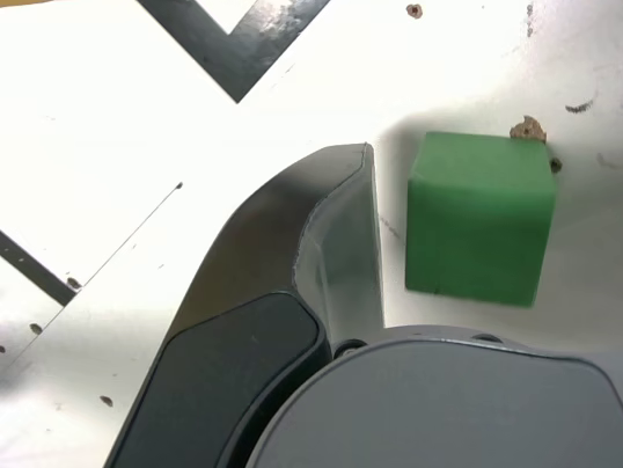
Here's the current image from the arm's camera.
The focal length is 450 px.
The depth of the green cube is 5 in.
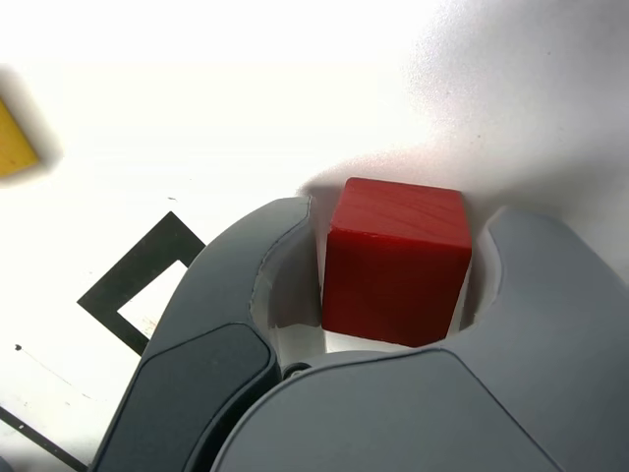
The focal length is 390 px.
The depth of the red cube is 4 in.
